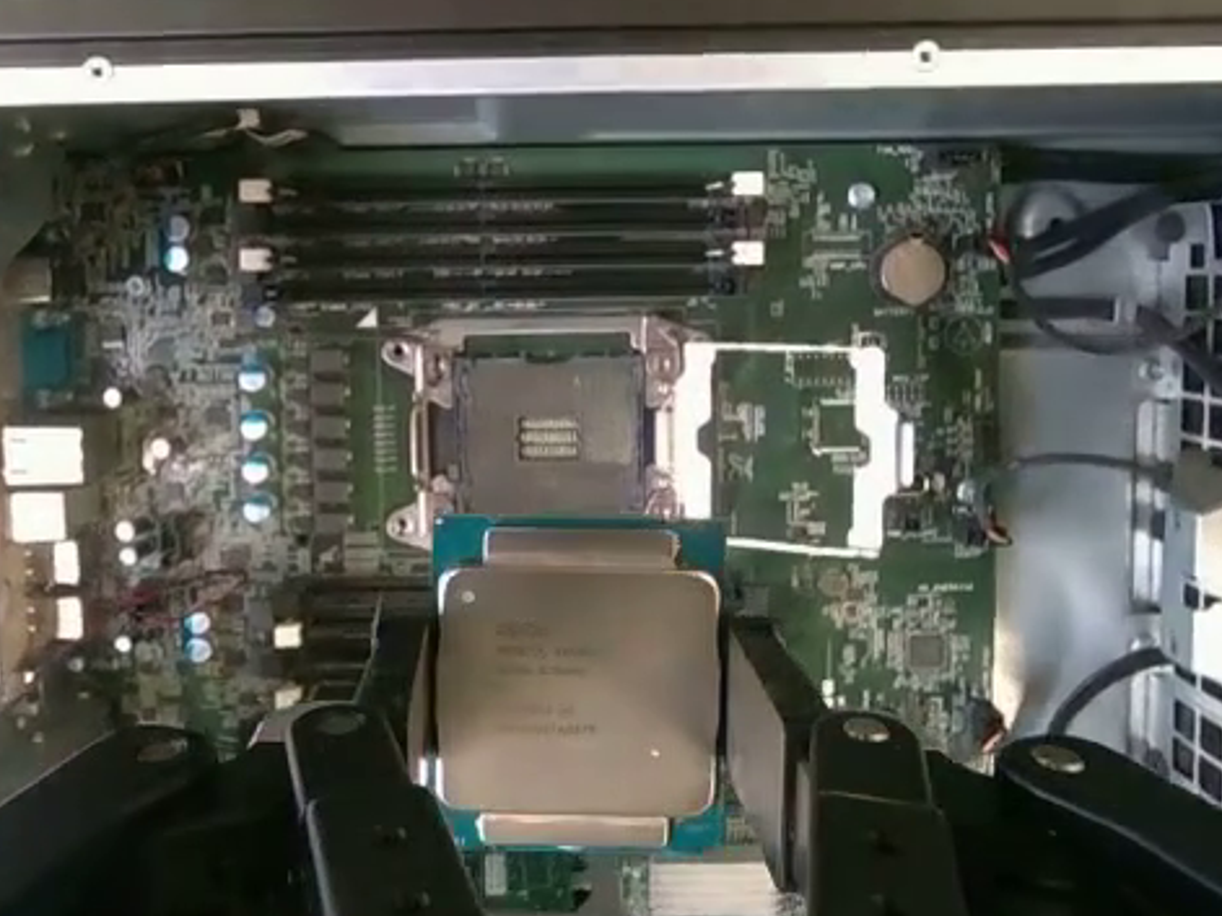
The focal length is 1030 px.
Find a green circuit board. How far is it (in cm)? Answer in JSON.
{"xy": [792, 260], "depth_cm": 32.1}
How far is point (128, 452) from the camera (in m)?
0.324
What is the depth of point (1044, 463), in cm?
34.1
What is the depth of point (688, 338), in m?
0.316
